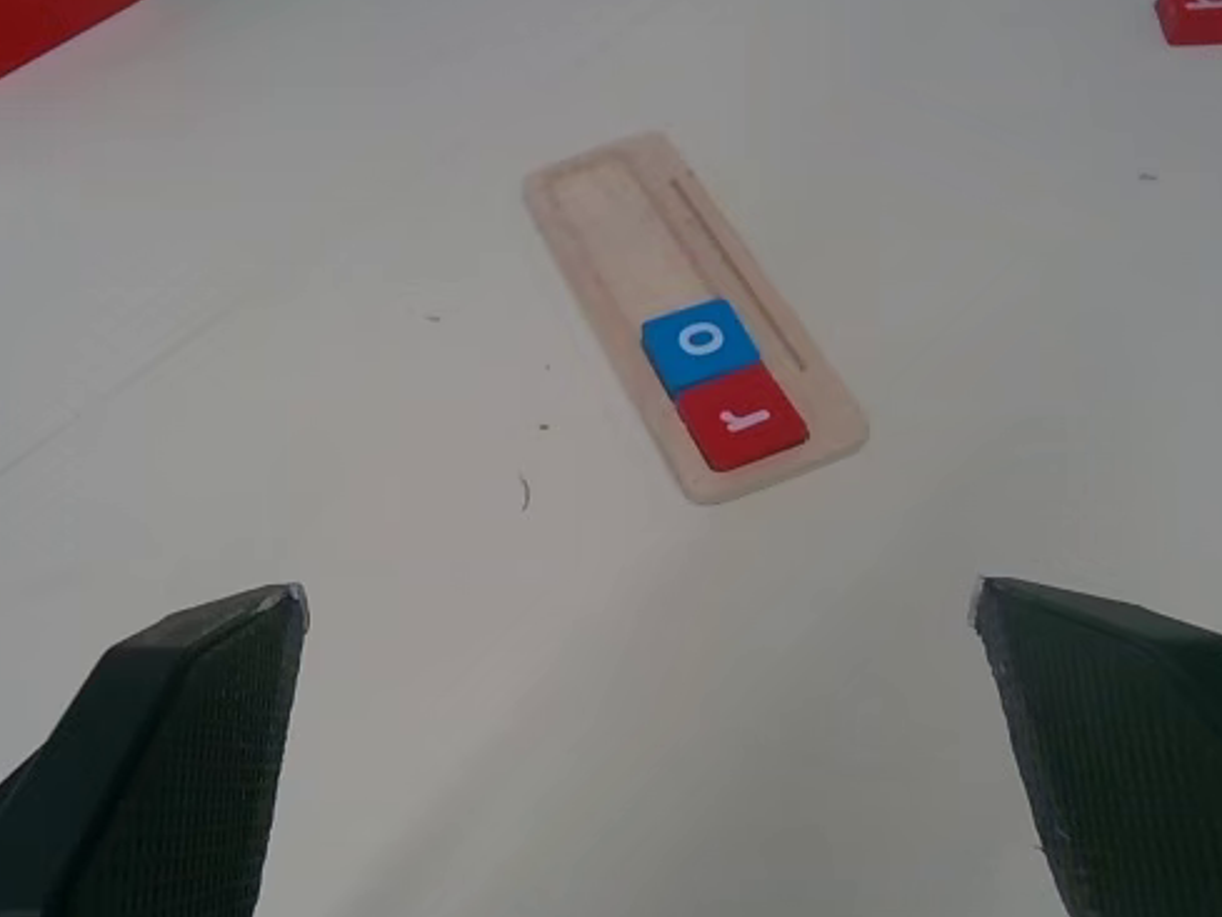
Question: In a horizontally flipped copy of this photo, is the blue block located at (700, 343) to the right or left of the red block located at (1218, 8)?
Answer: Right.

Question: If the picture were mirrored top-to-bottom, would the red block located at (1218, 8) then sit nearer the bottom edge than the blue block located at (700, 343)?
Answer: Yes.

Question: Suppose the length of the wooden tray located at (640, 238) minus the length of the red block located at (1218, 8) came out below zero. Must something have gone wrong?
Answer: Yes.

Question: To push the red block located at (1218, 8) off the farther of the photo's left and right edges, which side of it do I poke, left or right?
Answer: Right.

